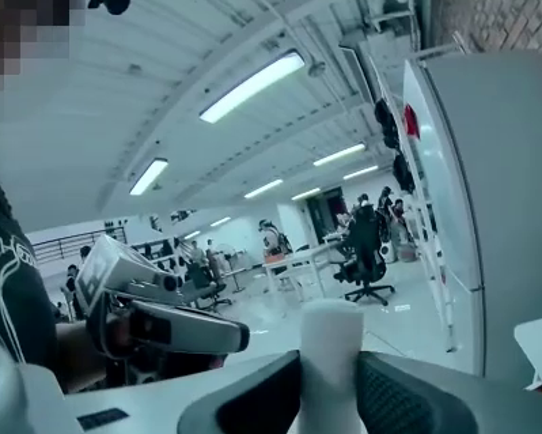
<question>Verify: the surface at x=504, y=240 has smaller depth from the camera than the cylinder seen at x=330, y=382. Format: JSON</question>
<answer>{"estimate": false}</answer>
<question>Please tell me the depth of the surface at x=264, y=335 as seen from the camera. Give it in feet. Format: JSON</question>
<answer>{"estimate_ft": 7.9}</answer>
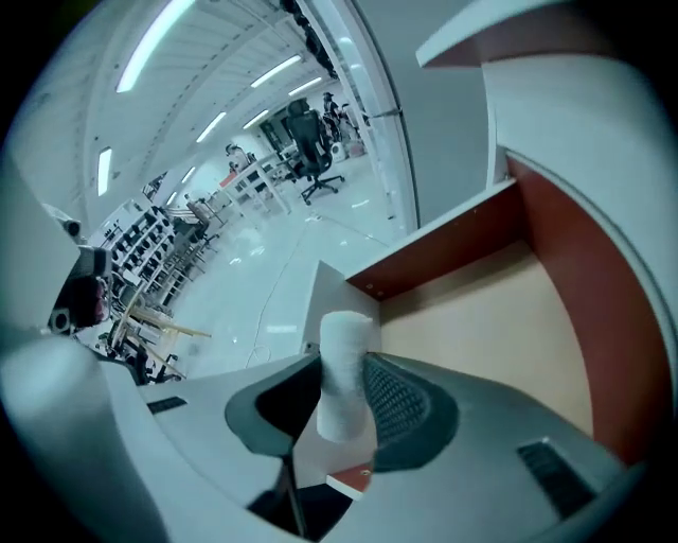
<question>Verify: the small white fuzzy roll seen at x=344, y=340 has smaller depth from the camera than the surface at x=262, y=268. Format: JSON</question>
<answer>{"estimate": true}</answer>
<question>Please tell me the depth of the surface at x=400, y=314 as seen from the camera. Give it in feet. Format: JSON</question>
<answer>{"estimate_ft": 1.0}</answer>
